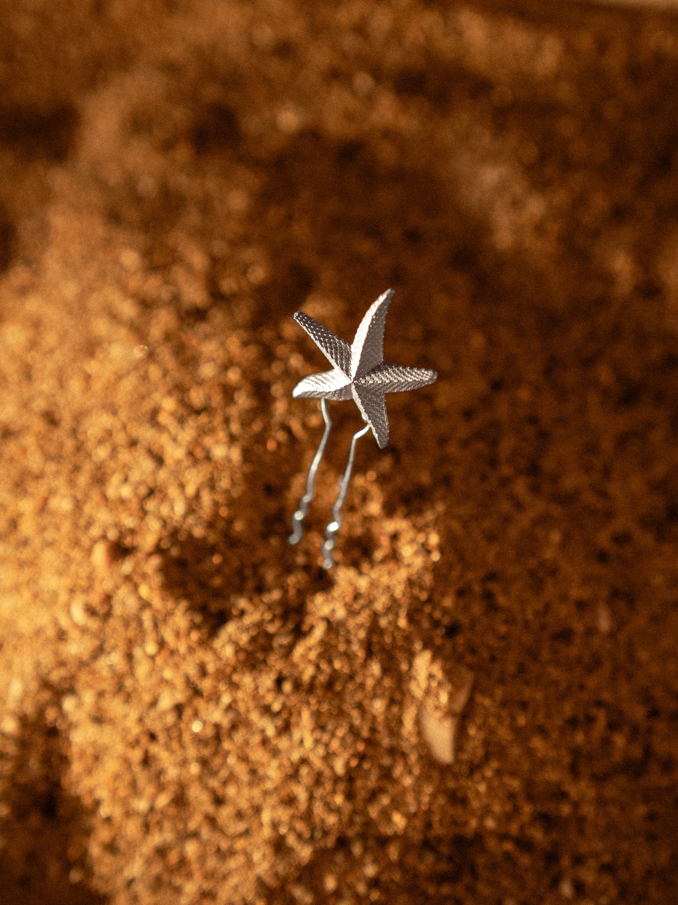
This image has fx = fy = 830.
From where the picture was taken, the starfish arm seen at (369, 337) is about 13.8 centimeters away.
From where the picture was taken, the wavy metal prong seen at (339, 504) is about 16.1 centimeters away.
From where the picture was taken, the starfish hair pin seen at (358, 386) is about 13.9 centimeters away.
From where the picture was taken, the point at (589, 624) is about 18.1 centimeters away.
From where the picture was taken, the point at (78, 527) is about 17.8 centimeters away.
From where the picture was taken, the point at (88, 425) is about 18.9 centimeters away.
